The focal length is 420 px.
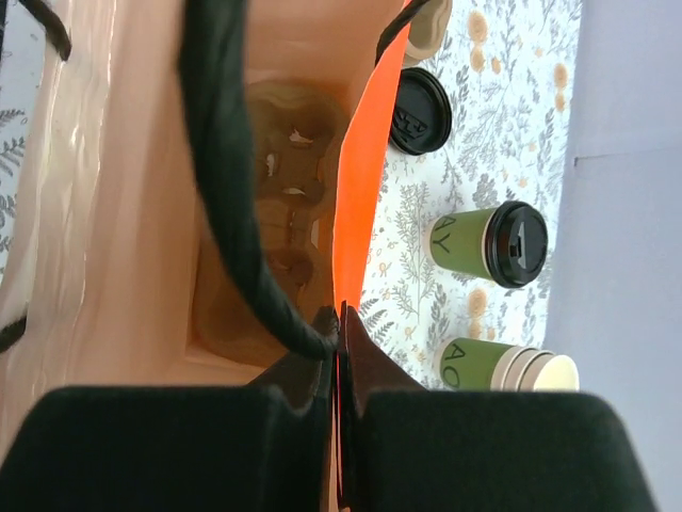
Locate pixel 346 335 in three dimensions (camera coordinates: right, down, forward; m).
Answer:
(0.001, 0.020, 0.112)

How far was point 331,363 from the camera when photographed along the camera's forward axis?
0.094 metres

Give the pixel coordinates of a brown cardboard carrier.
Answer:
[266,213]

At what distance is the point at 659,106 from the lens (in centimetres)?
59.5

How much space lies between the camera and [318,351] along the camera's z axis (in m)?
0.099

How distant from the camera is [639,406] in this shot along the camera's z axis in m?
0.579

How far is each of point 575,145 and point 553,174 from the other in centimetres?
7.6

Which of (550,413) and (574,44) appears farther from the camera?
(574,44)

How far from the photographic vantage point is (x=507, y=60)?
1.882 feet

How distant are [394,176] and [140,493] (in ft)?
1.521

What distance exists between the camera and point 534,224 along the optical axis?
0.429 metres

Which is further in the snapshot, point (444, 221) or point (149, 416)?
point (444, 221)

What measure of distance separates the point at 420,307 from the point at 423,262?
5.5 centimetres

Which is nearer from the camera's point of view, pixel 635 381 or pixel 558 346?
pixel 635 381

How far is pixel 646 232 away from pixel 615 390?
0.235 meters

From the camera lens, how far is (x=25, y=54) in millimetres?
283

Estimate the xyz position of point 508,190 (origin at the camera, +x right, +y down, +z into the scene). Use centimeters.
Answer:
(23.8, -10.0, 59.3)

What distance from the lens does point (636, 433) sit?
579 millimetres
